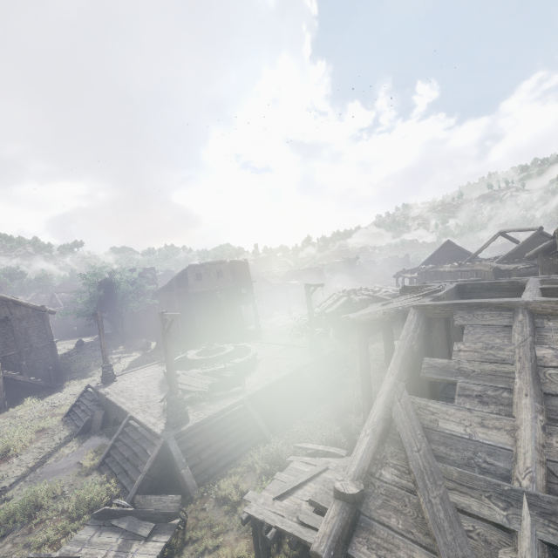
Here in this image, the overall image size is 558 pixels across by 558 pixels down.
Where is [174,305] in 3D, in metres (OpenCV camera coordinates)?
(-13.56, 3.46, 36.31)

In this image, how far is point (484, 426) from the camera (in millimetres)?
5121

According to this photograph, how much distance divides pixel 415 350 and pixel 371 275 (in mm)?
72854

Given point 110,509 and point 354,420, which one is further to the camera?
point 354,420

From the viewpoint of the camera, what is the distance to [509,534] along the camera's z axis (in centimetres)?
385

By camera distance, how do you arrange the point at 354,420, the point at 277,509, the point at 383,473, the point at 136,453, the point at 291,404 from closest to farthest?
the point at 383,473 → the point at 277,509 → the point at 136,453 → the point at 354,420 → the point at 291,404

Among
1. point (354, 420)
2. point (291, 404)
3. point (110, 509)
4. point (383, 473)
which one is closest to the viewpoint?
point (383, 473)

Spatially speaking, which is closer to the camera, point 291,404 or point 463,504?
point 463,504

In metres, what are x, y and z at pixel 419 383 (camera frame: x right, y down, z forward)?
(3.90, 2.88, 7.72)

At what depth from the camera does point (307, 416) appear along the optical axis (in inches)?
550

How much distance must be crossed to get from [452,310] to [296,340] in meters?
20.7

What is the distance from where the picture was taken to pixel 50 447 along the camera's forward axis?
1425 centimetres

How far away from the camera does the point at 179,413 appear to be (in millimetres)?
11695

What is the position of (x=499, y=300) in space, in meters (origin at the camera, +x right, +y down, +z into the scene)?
(5.66, 0.55, 7.17)

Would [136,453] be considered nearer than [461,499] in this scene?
No

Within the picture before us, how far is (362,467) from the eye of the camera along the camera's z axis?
5391mm

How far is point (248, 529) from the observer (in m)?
8.13

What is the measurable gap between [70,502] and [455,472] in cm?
1280

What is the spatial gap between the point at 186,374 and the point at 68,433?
752cm

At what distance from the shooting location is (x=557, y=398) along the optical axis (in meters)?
4.98

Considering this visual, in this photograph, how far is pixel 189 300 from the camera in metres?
41.1

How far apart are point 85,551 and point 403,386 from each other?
9.43 metres

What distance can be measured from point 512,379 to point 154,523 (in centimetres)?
986
